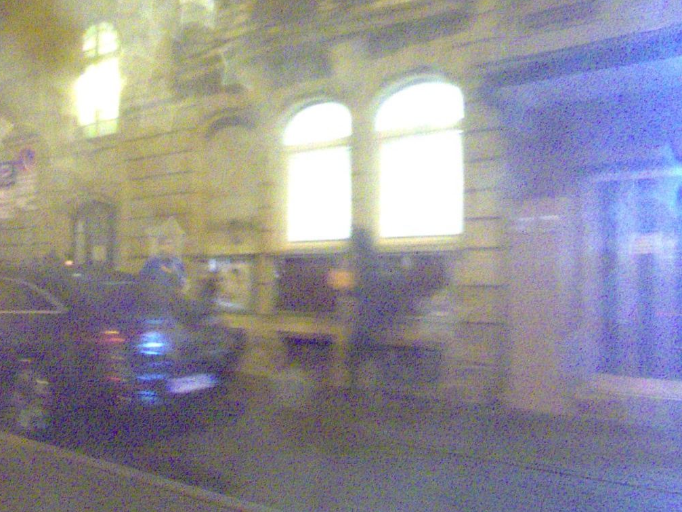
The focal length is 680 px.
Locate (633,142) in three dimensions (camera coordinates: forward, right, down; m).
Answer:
(6.96, 2.66, -1.03)

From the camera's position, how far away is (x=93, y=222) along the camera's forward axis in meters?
11.8

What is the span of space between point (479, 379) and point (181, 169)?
17.1 feet

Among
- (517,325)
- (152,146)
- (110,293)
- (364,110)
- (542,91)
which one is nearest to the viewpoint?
(110,293)

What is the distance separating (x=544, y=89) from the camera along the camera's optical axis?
6847 millimetres

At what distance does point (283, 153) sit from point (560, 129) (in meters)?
3.61

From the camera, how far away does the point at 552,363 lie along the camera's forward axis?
7.18m

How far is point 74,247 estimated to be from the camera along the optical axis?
11.9 meters

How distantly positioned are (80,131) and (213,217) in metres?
3.62

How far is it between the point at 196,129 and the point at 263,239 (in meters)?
2.07

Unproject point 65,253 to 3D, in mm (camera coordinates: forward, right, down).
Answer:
(11839, -5084, -39)

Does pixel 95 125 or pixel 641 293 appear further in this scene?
pixel 95 125

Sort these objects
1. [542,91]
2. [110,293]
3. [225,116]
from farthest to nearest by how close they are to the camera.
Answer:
[225,116], [542,91], [110,293]

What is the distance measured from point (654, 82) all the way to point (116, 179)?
7.80m

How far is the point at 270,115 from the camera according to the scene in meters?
9.17

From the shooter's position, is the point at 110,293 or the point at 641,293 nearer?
the point at 110,293

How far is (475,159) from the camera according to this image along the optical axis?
7.78m

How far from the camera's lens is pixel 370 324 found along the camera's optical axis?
743 cm

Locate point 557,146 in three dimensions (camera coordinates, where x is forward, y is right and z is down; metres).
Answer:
(7.23, 2.07, -1.04)

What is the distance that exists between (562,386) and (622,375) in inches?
24.5

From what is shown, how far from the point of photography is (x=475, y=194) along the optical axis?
7735mm

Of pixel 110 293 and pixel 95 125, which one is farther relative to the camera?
pixel 95 125

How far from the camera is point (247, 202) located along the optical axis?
31.8 feet
